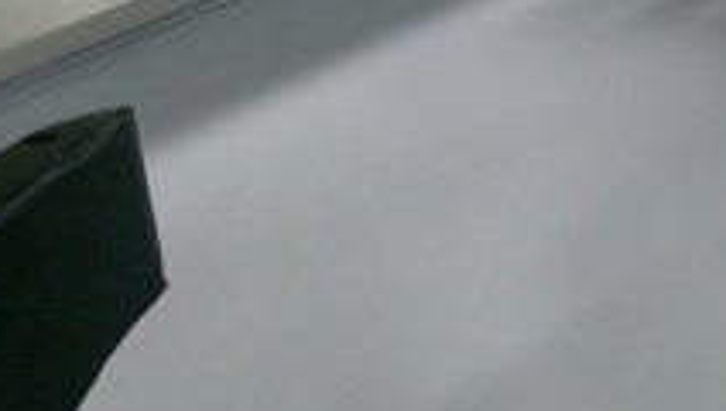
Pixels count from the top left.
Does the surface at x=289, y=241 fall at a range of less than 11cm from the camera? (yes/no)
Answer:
No
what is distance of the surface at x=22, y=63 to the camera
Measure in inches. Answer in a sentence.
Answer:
The camera is separated from the surface at x=22, y=63 by 8.4in.
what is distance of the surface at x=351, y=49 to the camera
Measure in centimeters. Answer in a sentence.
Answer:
The distance between the lens and the surface at x=351, y=49 is 22.7cm.
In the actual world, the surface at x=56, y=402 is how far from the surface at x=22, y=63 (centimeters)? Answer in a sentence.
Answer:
Measured point to point, the surface at x=56, y=402 and the surface at x=22, y=63 are 15.8cm apart.
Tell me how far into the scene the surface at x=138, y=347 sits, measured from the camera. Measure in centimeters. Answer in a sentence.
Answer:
From the lens, the surface at x=138, y=347 is about 17.0cm away.
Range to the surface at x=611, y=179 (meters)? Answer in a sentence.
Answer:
The depth of the surface at x=611, y=179 is 0.190m.
